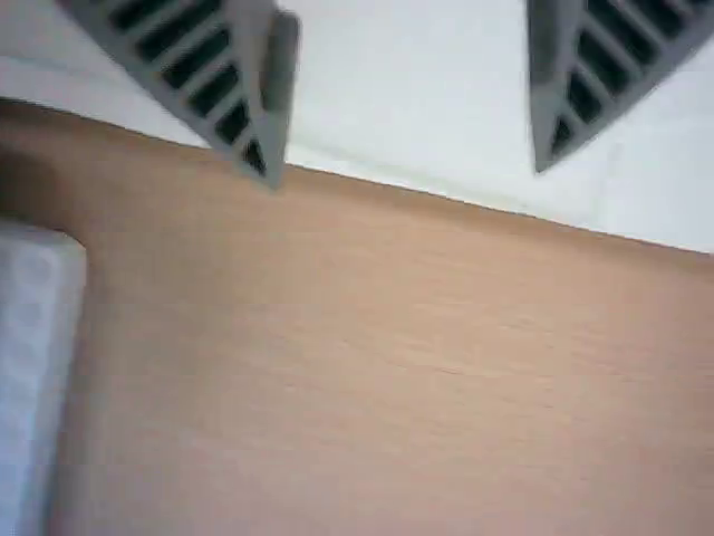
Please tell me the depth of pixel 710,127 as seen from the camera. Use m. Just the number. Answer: 0.252
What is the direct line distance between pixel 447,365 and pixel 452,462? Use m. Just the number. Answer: 0.050
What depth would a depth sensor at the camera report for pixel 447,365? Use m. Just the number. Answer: 0.271
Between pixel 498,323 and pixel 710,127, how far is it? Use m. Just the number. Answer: 0.142
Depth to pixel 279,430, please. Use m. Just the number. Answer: 0.266
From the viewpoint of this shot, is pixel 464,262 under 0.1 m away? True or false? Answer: False.
